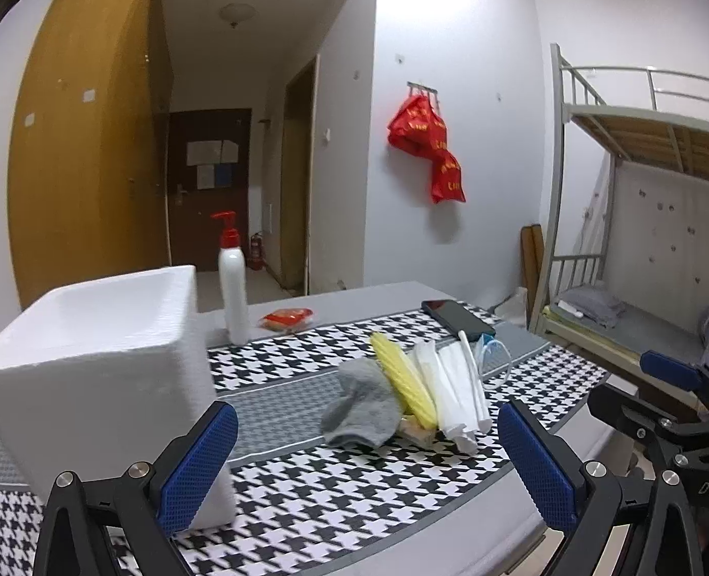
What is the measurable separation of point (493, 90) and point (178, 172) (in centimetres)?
339.6

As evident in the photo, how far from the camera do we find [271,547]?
16.2 centimetres

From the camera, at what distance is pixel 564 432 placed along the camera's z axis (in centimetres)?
26.7

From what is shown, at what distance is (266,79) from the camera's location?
10.680 ft

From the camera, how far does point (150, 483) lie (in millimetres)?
57

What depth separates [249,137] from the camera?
11.268 feet

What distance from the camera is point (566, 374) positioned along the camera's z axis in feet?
1.25

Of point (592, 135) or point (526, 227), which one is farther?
point (526, 227)

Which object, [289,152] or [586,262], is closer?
[586,262]

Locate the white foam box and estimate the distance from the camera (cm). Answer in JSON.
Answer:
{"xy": [106, 364], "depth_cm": 12.2}

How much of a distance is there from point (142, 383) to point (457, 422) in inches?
9.42

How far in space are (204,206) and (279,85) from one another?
1689 mm

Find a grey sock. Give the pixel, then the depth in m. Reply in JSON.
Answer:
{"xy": [361, 405], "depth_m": 0.280}

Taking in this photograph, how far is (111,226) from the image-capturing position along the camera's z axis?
3.966ft

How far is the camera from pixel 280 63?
9.034 feet

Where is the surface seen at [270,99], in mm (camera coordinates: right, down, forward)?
(-1014, -2268, 3153)

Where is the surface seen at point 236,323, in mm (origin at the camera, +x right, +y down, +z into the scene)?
(-177, 50, 442)

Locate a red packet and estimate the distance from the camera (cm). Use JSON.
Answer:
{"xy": [286, 318], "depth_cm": 50.8}

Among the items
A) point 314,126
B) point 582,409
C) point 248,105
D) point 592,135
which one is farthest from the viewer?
point 248,105

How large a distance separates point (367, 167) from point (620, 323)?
5.130ft
